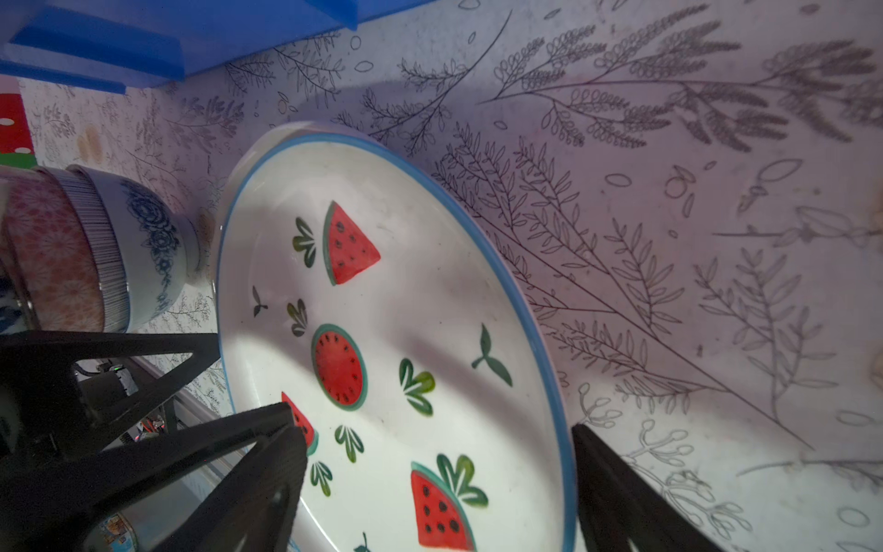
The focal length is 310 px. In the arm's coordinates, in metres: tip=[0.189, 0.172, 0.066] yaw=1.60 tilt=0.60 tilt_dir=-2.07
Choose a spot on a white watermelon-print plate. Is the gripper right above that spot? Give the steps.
White watermelon-print plate: at (378, 326)
Spot straight below the gripper: (467, 401)
Offset right in the image ≈ -0.046 m
Offset up in the image ≈ 0.017 m
Image right, in the arm's axes = (cos(yaw), sin(yaw)) = (cos(1.60), sin(1.60)) = (-0.029, 1.000)
Image up, in the arm's axes = (-sin(yaw), cos(yaw)) = (-1.000, -0.029)
Move = offset right × image right + offset up × image up = -0.046 × (-0.029, 1.000) + 0.017 × (-1.000, -0.029) = (-0.016, -0.046) m
Target = tip + move = (0.189, 0.172) + (-0.016, -0.046) = (0.173, 0.126) m
Distance to move = √((-0.016)² + (-0.046)²) = 0.049 m
Lined up (within 0.02 m)? 0.049 ≥ 0.02, so no
